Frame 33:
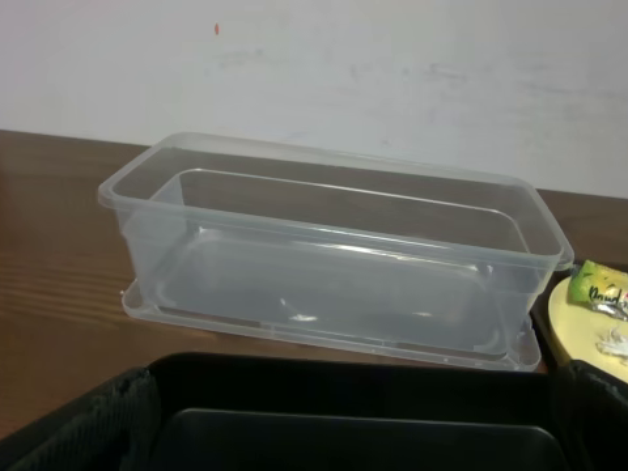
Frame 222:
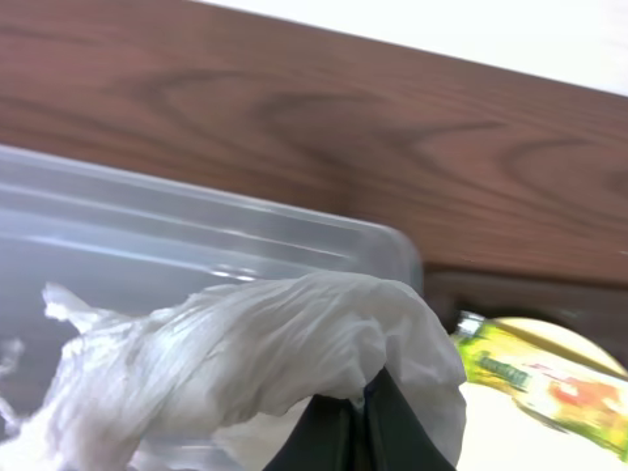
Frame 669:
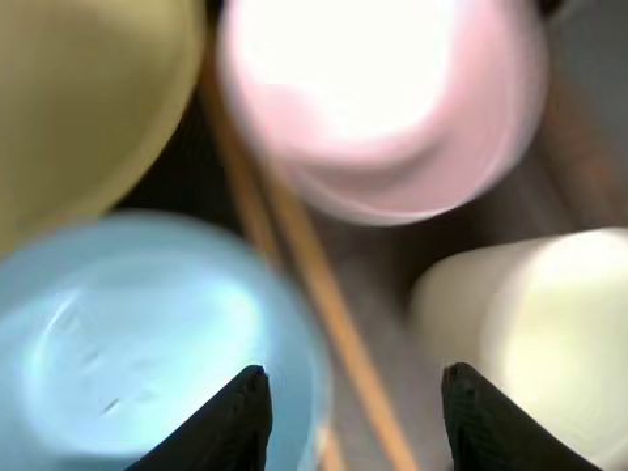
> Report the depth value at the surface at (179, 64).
17.5 centimeters
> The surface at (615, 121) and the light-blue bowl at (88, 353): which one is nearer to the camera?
the light-blue bowl at (88, 353)
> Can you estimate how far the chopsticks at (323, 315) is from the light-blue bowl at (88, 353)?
9.5 centimeters
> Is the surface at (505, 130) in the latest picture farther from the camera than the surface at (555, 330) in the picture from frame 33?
no
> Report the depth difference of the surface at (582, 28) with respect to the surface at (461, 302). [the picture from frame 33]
18.0 centimeters
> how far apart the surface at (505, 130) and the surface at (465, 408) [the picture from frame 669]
12.0 centimeters
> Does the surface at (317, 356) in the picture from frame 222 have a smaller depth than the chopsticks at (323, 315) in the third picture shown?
yes
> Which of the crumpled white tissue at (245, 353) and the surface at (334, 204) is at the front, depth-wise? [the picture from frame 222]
the crumpled white tissue at (245, 353)
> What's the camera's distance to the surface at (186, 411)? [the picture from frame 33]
27.1 centimeters
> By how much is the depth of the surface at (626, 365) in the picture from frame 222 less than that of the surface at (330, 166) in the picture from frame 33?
10.0 centimeters
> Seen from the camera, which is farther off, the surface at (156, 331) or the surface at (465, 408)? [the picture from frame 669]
the surface at (156, 331)
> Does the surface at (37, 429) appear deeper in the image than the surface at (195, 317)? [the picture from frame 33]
no
